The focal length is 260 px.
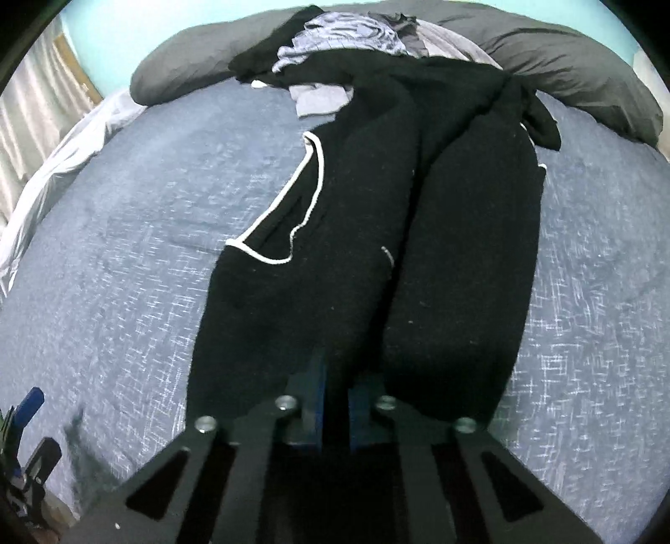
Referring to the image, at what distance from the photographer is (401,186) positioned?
0.147 meters

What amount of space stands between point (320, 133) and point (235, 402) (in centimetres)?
24.4

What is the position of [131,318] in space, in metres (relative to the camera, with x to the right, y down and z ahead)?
(-0.189, 0.029, 0.183)

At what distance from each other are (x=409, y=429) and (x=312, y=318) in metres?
0.087

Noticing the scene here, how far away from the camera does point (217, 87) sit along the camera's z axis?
0.494m

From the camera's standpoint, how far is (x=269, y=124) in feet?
1.002

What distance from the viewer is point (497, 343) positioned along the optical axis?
0.392ft

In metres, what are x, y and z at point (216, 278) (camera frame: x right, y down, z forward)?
(-0.082, -0.006, 0.167)

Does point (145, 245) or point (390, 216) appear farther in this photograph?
point (145, 245)

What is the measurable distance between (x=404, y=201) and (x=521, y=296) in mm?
96

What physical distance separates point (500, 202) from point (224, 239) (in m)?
0.220

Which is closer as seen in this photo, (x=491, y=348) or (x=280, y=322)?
(x=491, y=348)

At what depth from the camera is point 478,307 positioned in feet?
0.404

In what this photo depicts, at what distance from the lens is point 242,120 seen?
1.086 ft

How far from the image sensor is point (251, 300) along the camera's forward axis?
0.522ft

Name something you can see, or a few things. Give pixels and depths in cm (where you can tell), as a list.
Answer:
- black garment [377,234]: 13.7 cm
- white cord [289,226]

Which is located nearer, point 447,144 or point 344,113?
point 447,144

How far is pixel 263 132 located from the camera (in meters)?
0.296
